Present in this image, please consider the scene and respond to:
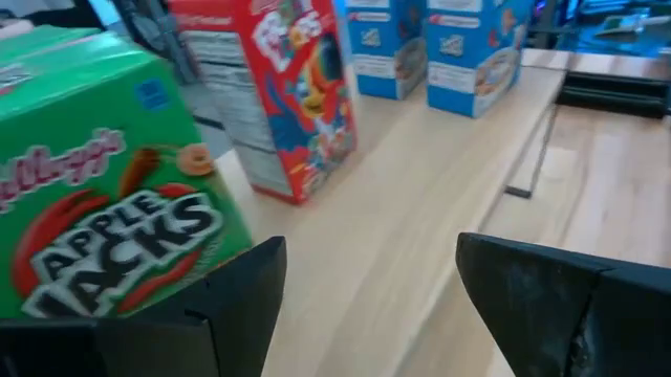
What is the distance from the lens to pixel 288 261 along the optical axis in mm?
184

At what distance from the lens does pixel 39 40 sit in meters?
0.121

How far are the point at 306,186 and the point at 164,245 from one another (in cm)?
10.8

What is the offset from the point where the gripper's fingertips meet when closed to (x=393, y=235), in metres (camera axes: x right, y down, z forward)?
(0.020, 0.005, 0.076)

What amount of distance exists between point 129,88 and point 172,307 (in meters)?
0.063

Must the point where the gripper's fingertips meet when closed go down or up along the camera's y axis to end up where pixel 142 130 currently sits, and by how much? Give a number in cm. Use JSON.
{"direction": "up", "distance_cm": 3.7}

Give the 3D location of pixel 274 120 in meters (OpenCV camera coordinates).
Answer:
(-0.033, -0.037, 0.175)

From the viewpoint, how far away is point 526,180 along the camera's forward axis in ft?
1.322

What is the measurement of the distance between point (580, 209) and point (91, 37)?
0.426 metres

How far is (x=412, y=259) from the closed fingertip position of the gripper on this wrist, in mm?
70

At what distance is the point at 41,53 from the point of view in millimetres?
106

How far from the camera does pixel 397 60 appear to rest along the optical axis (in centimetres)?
26.7

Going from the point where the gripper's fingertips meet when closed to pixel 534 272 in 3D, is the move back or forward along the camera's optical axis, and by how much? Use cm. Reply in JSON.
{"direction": "back", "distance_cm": 3.9}

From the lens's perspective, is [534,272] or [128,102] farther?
[128,102]

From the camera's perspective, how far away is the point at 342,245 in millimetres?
186

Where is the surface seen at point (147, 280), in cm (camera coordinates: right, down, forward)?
(-6.4, 3.0, 11.3)

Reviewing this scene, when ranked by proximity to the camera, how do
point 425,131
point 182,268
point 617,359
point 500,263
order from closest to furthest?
point 617,359 → point 500,263 → point 182,268 → point 425,131

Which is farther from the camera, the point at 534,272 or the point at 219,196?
the point at 219,196

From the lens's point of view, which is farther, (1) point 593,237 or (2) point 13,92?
(1) point 593,237

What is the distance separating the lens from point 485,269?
0.087 metres

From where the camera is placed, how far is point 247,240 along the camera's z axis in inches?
5.66

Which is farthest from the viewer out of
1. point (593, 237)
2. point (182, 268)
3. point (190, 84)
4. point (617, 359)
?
point (190, 84)

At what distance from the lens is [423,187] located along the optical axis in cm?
21.0

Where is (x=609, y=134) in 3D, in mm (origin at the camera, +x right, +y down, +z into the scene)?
(355, -75, 440)

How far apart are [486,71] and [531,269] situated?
20.1cm

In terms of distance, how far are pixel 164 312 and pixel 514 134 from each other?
0.240m
